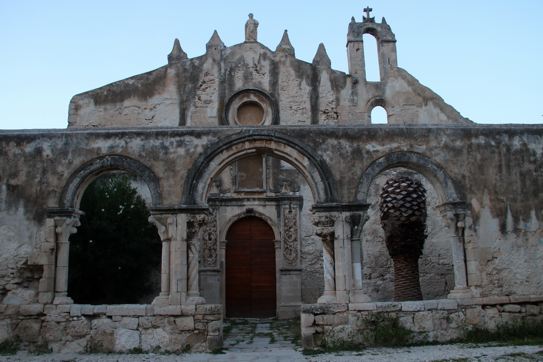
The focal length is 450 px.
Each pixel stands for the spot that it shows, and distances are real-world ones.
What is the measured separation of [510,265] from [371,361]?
10.8 feet

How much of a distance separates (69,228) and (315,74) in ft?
26.3

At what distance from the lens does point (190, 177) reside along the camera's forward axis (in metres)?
7.69

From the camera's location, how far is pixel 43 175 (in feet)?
25.7

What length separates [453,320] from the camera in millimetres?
7293

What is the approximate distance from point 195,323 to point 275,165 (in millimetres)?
6194

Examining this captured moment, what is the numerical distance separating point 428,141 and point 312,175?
2179 millimetres

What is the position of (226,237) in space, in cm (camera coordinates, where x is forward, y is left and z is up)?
(1237, 124, -157)

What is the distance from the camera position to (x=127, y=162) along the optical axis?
25.5ft

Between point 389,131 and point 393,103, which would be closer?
point 389,131

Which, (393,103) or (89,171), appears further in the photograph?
(393,103)

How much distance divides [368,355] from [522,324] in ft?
9.47

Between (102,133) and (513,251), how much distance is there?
24.5ft

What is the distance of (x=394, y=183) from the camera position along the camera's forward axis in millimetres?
9453

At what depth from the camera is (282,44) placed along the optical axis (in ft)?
44.3

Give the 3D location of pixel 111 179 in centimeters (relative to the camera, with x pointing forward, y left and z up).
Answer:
(1181, 423, 4)

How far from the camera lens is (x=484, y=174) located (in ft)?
26.1

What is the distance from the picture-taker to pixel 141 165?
25.5 ft

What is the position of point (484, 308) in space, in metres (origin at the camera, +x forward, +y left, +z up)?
(7.46, -3.55, -2.12)

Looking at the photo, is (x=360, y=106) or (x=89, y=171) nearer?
(x=89, y=171)

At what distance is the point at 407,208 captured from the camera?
29.7 feet
